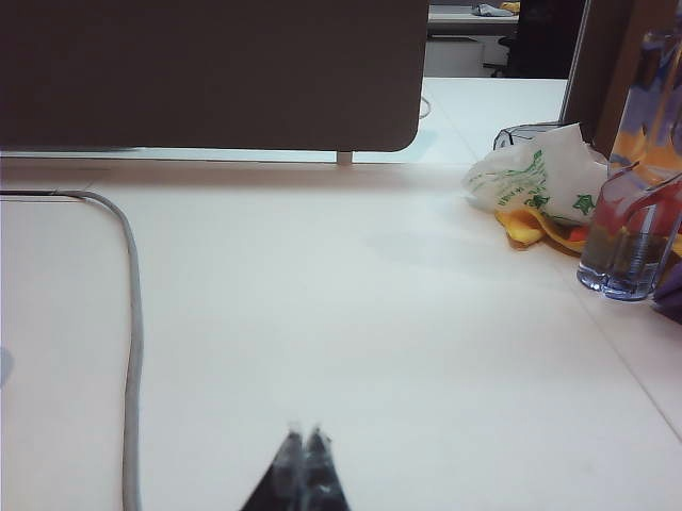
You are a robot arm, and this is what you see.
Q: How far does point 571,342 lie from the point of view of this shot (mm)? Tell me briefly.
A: Depth: 344 millimetres.
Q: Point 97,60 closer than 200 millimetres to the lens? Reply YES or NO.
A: NO.
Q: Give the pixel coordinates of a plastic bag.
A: 538,176
